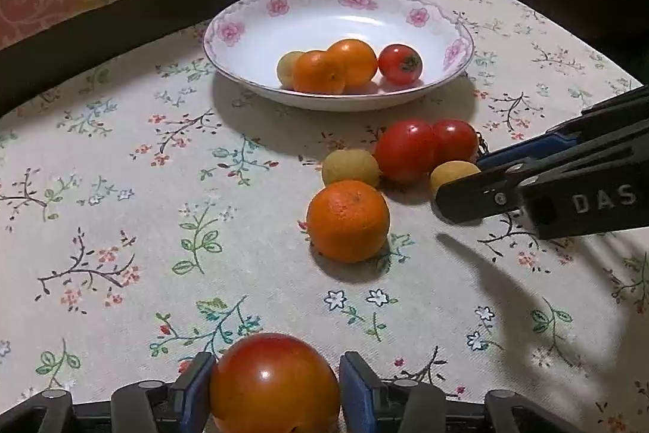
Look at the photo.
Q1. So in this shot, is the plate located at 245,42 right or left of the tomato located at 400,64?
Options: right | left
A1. left

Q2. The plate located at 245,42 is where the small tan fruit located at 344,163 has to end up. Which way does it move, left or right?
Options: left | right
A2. left

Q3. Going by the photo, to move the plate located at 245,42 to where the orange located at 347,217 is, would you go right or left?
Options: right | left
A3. right

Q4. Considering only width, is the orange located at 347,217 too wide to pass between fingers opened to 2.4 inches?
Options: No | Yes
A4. No

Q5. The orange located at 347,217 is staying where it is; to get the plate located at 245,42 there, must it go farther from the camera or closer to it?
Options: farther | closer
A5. closer

